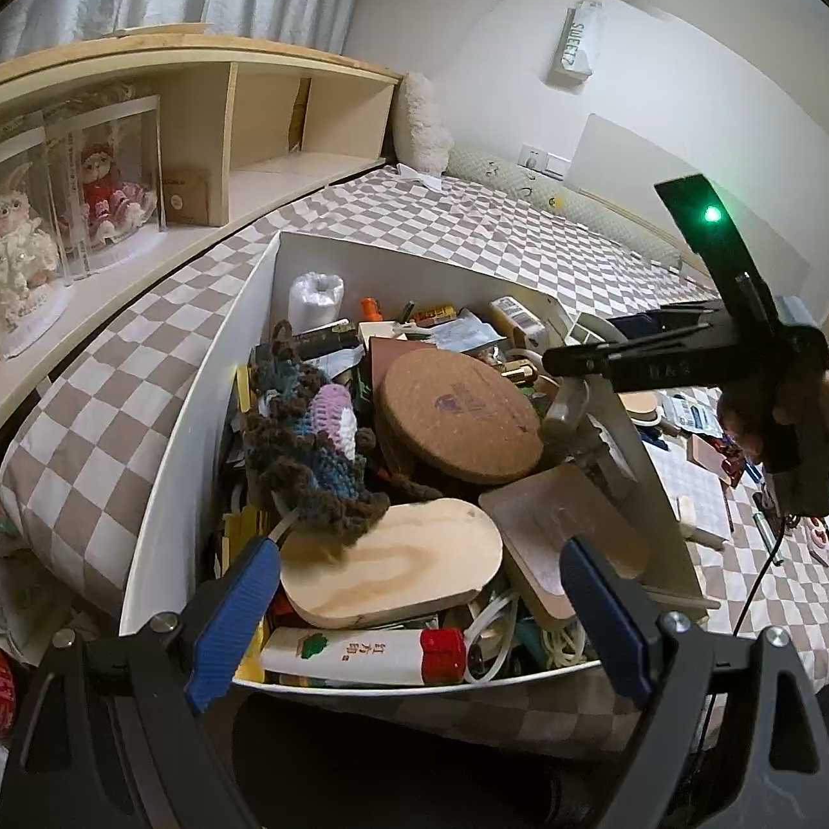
Prompt: Estimate the camera's range to the round cork mat.
[1] 207 mm [2] 420 mm
Response: 1

Prompt: Jaw opening for the round cork mat?
[1] 63 mm [2] 94 mm
Response: 2

Prompt: Who is nearer to the camera, the red-capped tube or the white box?
[1] the white box [2] the red-capped tube
Response: 2

Prompt: Give me the direct distance from the round cork mat located at column 459, row 414 to the wooden board located at column 395, row 569.
[1] 285 mm [2] 163 mm [3] 93 mm [4] 498 mm
Response: 3

